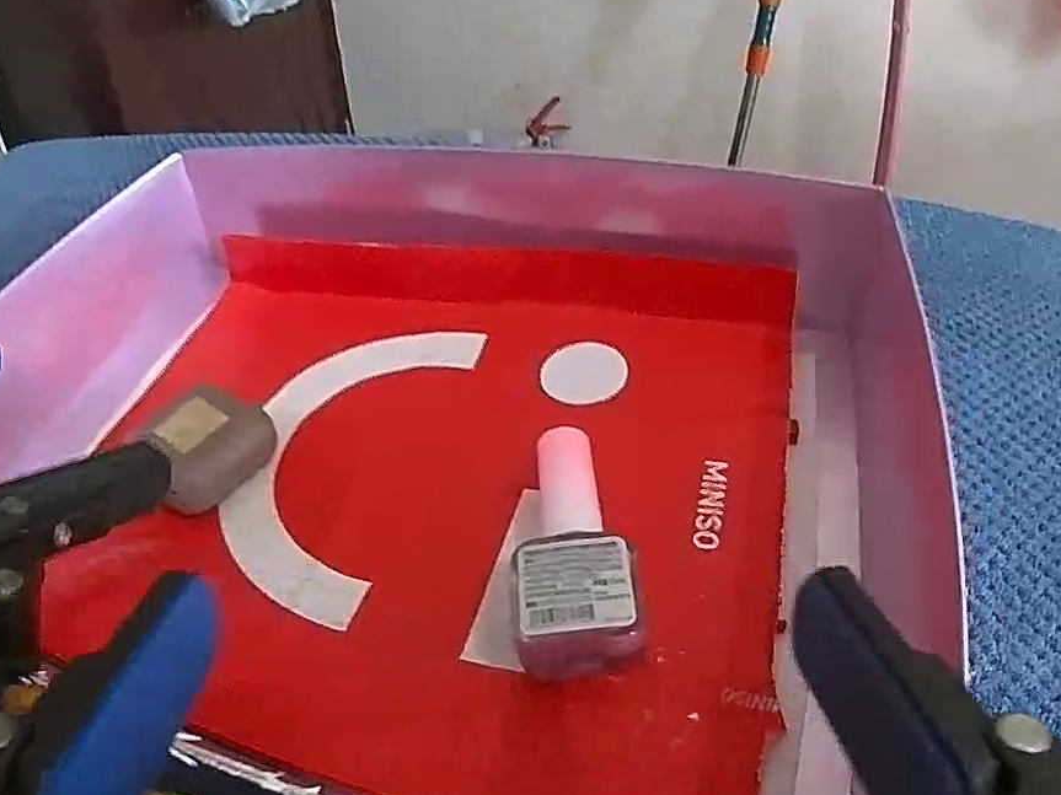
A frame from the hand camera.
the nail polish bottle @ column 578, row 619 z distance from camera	7.1 inches
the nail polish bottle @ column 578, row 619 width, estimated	1.2 inches
